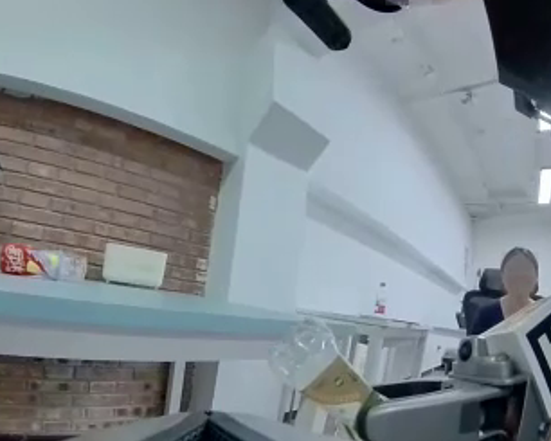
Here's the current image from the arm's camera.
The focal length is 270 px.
which farther the red packet at (18, 260) vs point (404, 332)	point (404, 332)
which farther point (202, 333) vs point (135, 74)	point (135, 74)
which farther point (33, 348) vs point (159, 245)	point (159, 245)
point (270, 177) depth estimate	130cm
depth to point (224, 112)	124cm
real distance point (202, 333) to the red packet at (18, 260)	39cm
